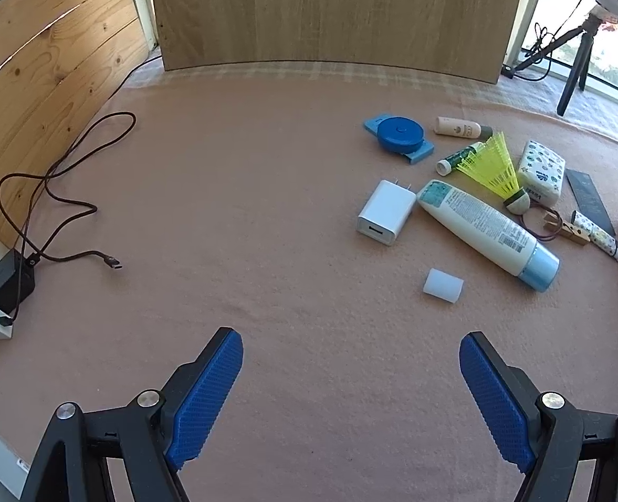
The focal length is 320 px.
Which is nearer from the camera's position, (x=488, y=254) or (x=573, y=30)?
(x=488, y=254)

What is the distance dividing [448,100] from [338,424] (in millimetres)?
400

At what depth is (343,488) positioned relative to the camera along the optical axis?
6.94 inches

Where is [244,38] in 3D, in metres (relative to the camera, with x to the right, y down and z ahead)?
(-0.107, -0.317, 0.408)

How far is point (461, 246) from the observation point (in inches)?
10.29

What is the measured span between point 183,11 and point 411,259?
483 mm

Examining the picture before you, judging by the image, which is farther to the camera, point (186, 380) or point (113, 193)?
point (113, 193)

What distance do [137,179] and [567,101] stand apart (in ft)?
2.03

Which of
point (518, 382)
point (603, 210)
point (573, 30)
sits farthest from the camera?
point (573, 30)

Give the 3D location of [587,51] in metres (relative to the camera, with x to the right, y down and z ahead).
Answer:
(0.428, -0.322, 0.291)

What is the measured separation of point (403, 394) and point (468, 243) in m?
0.14

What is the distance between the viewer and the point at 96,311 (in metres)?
0.25

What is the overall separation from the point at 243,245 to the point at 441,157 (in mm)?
222

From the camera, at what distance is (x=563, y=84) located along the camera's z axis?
42.1cm

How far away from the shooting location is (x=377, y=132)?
315 mm

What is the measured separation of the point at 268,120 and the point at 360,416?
1.054 ft

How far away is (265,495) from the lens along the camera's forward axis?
176 millimetres

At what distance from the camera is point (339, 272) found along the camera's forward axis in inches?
10.12

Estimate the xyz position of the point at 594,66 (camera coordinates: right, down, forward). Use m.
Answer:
(0.594, -0.401, 0.401)

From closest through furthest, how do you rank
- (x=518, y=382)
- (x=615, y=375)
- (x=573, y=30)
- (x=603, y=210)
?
1. (x=518, y=382)
2. (x=615, y=375)
3. (x=603, y=210)
4. (x=573, y=30)

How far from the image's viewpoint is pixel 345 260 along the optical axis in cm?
26.2

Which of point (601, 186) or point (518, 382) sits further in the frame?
point (601, 186)

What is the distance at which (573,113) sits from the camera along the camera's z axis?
1.224 feet
